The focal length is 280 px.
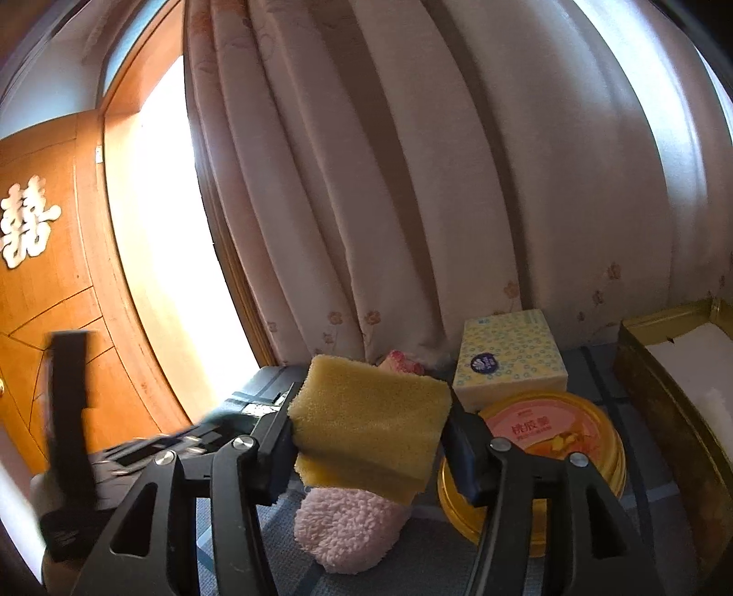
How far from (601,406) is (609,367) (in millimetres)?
63

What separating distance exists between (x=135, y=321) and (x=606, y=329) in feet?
4.401

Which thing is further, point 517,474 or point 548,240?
point 548,240

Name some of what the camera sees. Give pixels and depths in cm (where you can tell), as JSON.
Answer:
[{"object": "yellow tissue box", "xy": [509, 358], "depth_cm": 20.4}, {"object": "gold box", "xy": [678, 367]}, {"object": "fluffy pink sock", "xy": [348, 527], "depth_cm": 12.8}, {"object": "curtain", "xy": [412, 184], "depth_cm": 25.9}, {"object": "round gold tin", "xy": [541, 440], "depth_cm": 12.4}, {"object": "yellow sponge", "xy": [371, 422], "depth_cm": 9.4}]

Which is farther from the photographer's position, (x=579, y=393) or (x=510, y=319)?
(x=510, y=319)

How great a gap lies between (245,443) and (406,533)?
13.4cm

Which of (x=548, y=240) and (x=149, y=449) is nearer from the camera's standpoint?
(x=149, y=449)

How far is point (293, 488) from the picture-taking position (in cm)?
19.6

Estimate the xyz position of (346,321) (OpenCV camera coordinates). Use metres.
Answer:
(-0.030, 0.008, 0.361)

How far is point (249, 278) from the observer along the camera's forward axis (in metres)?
0.358

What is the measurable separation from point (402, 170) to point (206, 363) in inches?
48.67

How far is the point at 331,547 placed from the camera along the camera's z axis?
0.386 ft

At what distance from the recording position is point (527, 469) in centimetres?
6.1

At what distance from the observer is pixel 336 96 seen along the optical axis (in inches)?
8.86

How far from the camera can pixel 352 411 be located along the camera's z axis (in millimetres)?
96

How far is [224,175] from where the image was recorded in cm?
29.1

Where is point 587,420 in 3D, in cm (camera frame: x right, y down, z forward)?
(12.6, 6.1, 11.9)

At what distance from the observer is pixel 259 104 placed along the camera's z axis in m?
0.254
